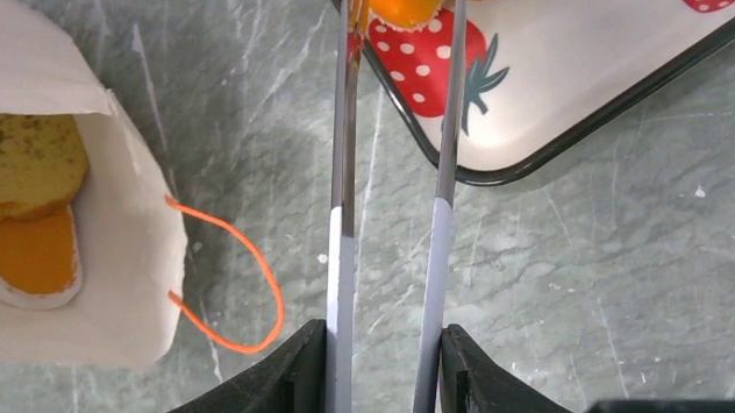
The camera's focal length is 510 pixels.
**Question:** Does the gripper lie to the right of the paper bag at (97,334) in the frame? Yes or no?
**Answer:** Yes

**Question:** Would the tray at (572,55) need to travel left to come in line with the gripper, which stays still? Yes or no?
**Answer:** Yes

